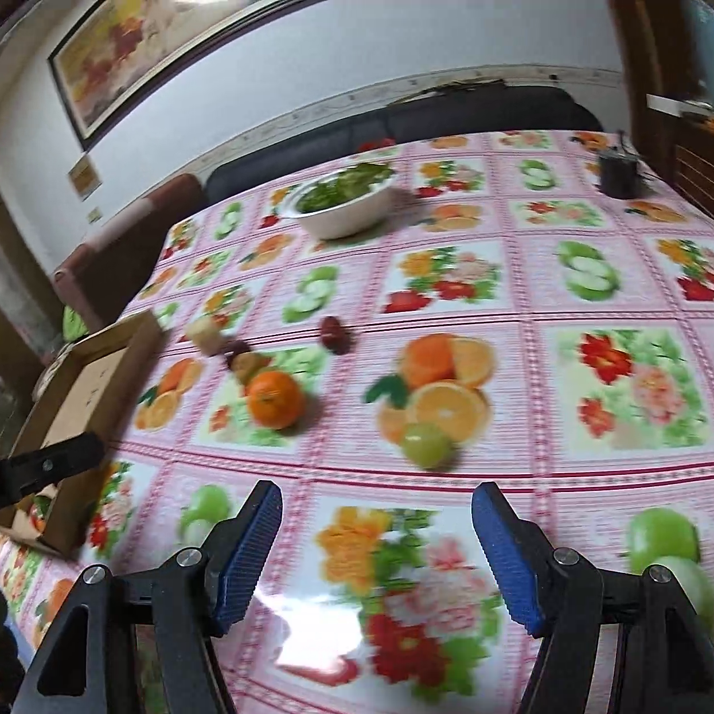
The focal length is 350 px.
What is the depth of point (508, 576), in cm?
7.8
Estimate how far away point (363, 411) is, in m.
0.21
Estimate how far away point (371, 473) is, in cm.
18.0
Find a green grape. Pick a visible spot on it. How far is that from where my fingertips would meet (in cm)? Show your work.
Where the fingertips would meet: pixel (377, 492), depth ≈ 12.9 cm
Green grape: pixel (427, 446), depth ≈ 16.5 cm
Forward = object depth - fingertip depth = 16.5 - 12.9 = 3.6 cm
Right of the fingertips ≈ 2.4 cm
Down from the fingertips ≈ -1.2 cm
Total distance = √(forward² + right² + down²) = √(3.6² + 2.4² + (-1.2)²) = 4.5 cm
